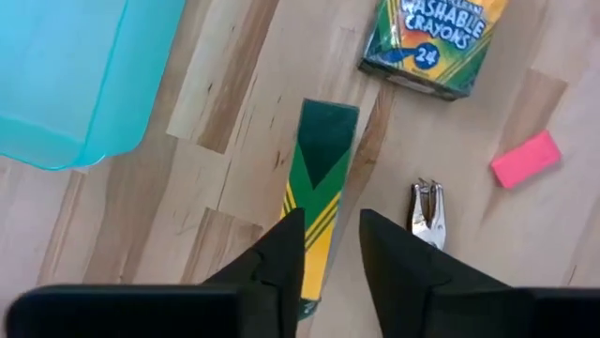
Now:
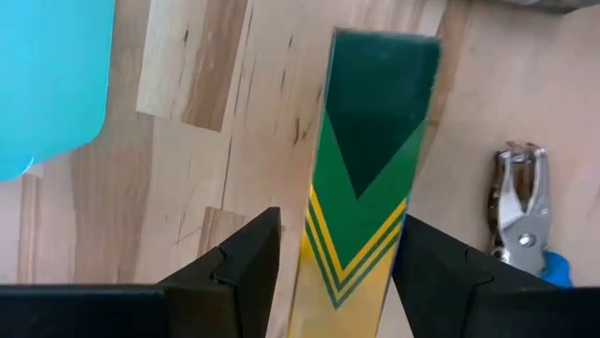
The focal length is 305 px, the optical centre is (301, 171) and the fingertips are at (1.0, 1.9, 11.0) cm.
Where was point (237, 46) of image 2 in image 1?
[243, 97]
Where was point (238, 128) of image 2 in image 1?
[237, 152]
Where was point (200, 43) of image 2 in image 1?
[219, 92]
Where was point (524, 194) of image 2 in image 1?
[429, 215]
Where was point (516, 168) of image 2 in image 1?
[424, 197]
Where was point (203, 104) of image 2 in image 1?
[215, 133]
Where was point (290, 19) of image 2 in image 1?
[281, 85]
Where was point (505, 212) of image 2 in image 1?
[416, 227]
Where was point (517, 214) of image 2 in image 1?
[423, 229]
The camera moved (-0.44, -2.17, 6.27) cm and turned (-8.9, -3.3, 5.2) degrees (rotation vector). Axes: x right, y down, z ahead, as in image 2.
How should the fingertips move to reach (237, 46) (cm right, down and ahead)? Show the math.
Same point in image 1: (243, 97)
Lens distortion: small
Corrected for the turn = (243, 97) rotated by (8.9, 3.3, -5.2) degrees = (250, 51)
Parallax in x = 250 - 237 = 13 px
Pixels from centre = 250 - 301 = -51 px
Depth = (focal length * move right - pixels from centre * move ahead) / parallax = (305 * (-0.44) - (-51) * 6.27) / 13 = (-134.2 - (-319.77)) / 13 = 185.57 / 13 = 14.3 cm
Right of the camera = (x - centre x) * depth / focal length = (237 - 301) * 14.3 / 305 = -3.0 cm
Down from the camera = (y - centre y) * depth / focal length = (46 - 171) * 14.3 / 305 = -5.9 cm
From the fingertips = (right, down, depth) - fingertips = (-3.0, -5.9, 14.3) - (1.0, 1.9, 11.0) = (-4.0, -7.8, 3.3) cm
If I closed now, would that point be between the fingertips? no
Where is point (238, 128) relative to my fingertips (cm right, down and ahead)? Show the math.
Same point in image 1: (237, 152)
Lens distortion: small
Corrected for the turn = (237, 152) rotated by (8.9, 3.3, -5.2) degrees = (250, 109)
Parallax in y = 109 - 128 = -19 px
Pixels from centre = 109 - 171 = -62 px
Depth = (focal length * move down - pixels from centre * move ahead) / parallax = (305 * (-2.17) - (-62) * 6.27) / (-19) = (-661.85 - (-388.74)) / (-19) = -273.11 / (-19) = 14.4 cm
Right of the camera = (x - centre x) * depth / focal length = (238 - 301) * 14.4 / 305 = -3.0 cm
Down from the camera = (y - centre y) * depth / focal length = (128 - 171) * 14.4 / 305 = -2.0 cm
From the fingertips = (right, down, depth) - fingertips = (-3.0, -2.0, 14.4) - (1.0, 1.9, 11.0) = (-4.0, -3.9, 3.4) cm
If I closed now, would that point be between the fingertips? no
